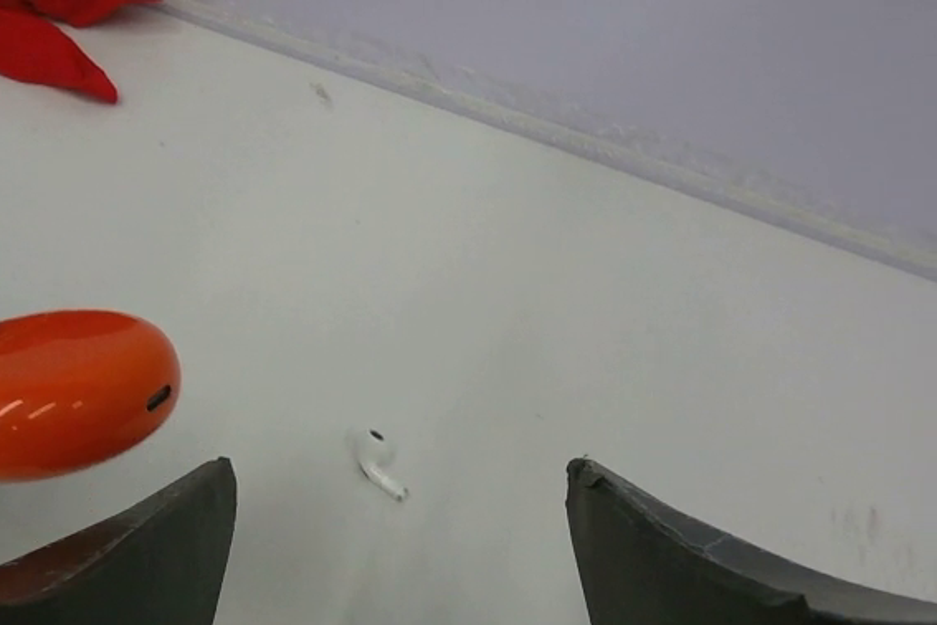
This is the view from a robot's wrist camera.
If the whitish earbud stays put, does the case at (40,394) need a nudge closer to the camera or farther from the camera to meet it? Farther
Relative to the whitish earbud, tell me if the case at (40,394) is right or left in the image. Left
